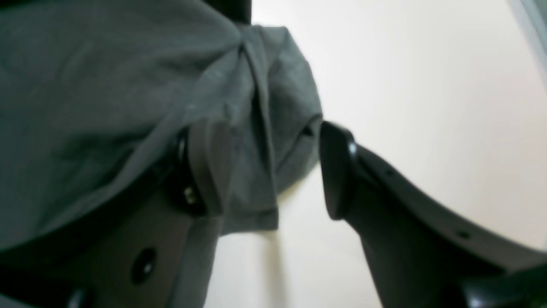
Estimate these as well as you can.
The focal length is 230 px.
Prompt: Is distance camera to the bare table at pixel (427, 94) smaller than 600 millimetres? Return a boolean.
Response: True

Prompt: How far does the spot at pixel (392, 116) lie from the point of view of this shot, in millimetres? Tell me briefly.
Response: Estimated at 223 millimetres.

Prompt: Checking: how far is the spot at pixel (294, 193) from my camera right now, in millimetres? Tell me briefly.
Response: 193 millimetres.

Prompt: Which one's further back, the spot at pixel (284, 214) or the spot at pixel (464, 115)? Tell me briefly.
Response: The spot at pixel (464, 115).

